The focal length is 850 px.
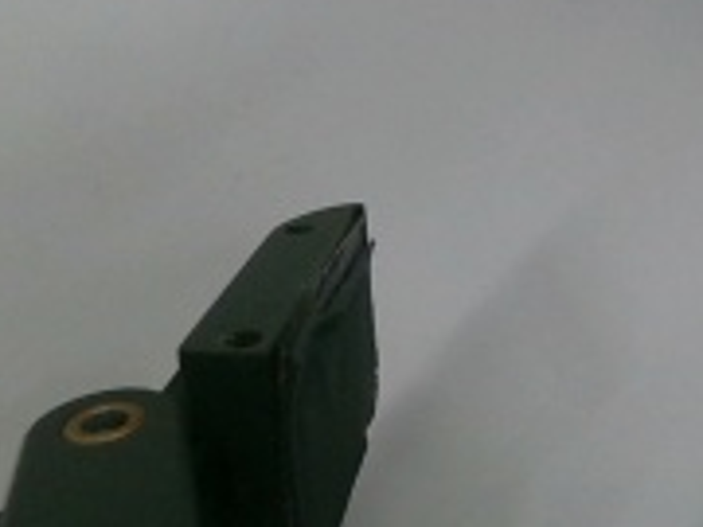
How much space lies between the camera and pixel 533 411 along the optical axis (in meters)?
0.14

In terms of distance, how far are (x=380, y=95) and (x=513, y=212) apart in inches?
1.37

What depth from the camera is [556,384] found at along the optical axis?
0.458 ft

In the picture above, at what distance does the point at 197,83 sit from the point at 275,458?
0.339 ft

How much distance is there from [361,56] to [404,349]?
6.2 centimetres

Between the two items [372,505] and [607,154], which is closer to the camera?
[372,505]

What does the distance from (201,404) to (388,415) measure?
6.3cm

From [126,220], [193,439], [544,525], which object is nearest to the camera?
[193,439]

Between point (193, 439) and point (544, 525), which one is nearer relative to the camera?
point (193, 439)

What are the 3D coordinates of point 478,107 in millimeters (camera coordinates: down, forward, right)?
(-31, 167, 25)

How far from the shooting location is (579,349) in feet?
0.47

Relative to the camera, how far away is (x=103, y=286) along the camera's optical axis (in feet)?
0.48

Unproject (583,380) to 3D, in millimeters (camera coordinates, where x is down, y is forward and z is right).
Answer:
(20, 140, 40)

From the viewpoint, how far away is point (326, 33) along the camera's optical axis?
0.568ft

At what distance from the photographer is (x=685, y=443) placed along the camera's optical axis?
135 millimetres

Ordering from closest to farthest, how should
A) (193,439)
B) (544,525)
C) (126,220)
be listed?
(193,439)
(544,525)
(126,220)

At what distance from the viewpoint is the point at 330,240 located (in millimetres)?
97

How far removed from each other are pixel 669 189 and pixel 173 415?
0.12 m

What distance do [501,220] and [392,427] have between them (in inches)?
1.74

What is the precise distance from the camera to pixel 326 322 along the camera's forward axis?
0.09 meters

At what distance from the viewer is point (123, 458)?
0.232 feet

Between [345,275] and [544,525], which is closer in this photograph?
[345,275]

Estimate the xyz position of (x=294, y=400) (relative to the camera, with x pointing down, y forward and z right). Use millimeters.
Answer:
(12, 78, -5)
